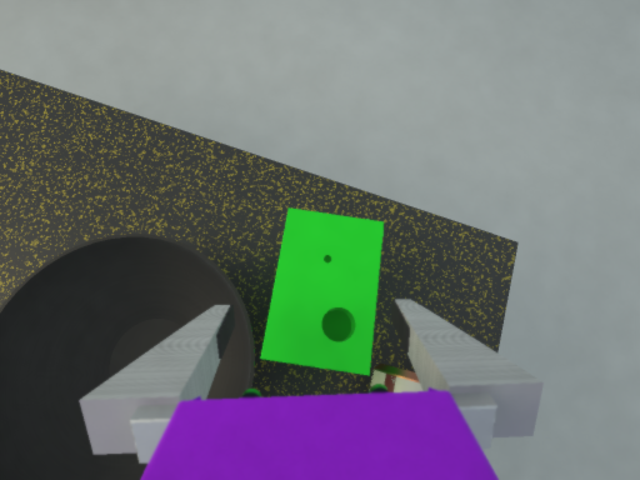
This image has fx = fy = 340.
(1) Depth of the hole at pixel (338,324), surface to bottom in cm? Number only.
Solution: 1.8
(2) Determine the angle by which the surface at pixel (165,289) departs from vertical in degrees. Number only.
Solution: 57
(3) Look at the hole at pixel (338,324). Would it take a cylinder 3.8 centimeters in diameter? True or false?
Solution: False.
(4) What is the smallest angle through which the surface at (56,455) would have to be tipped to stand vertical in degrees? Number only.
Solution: 44
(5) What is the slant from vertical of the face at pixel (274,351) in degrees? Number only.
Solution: 90
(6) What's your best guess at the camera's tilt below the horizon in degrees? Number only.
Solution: 73
